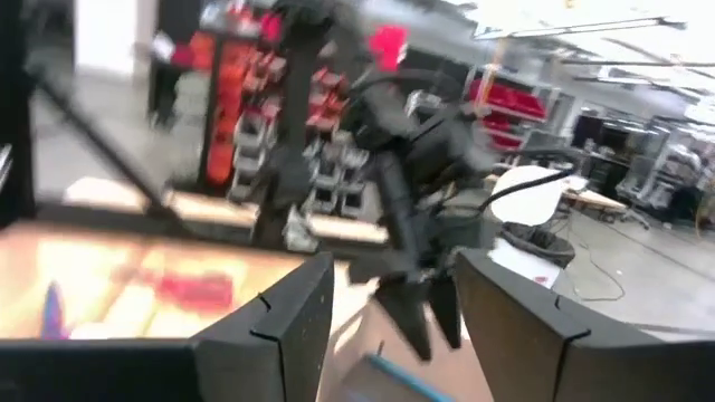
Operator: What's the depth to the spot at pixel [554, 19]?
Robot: That's 4.362 metres.
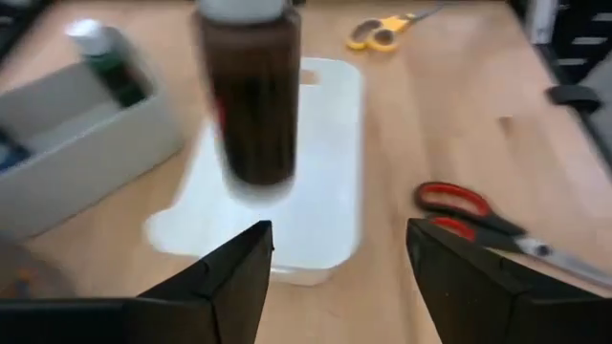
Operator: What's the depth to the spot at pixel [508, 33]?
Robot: That's 0.441 metres.
